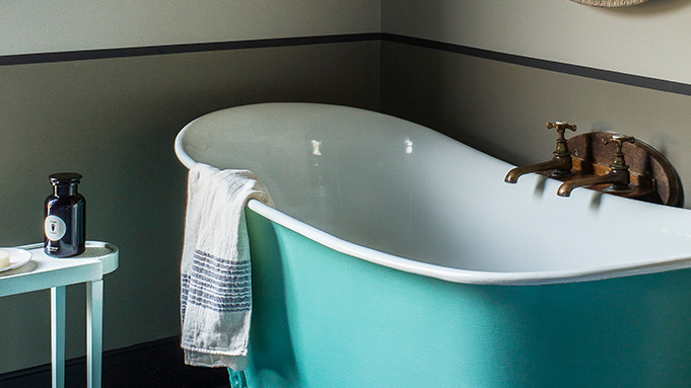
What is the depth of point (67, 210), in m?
2.58
